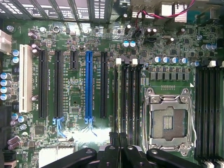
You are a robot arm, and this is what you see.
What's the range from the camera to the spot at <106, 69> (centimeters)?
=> From the lens, the spot at <106, 69> is about 19.5 centimeters away.
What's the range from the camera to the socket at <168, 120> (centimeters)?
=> From the lens, the socket at <168, 120> is about 20.3 centimeters away.
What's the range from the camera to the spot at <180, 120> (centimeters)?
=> From the lens, the spot at <180, 120> is about 20.5 centimeters away.
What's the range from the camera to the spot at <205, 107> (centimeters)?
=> From the lens, the spot at <205, 107> is about 20.9 centimeters away.
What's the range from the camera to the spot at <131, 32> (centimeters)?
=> From the lens, the spot at <131, 32> is about 20.0 centimeters away.
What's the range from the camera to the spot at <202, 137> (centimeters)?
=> From the lens, the spot at <202, 137> is about 20.8 centimeters away.
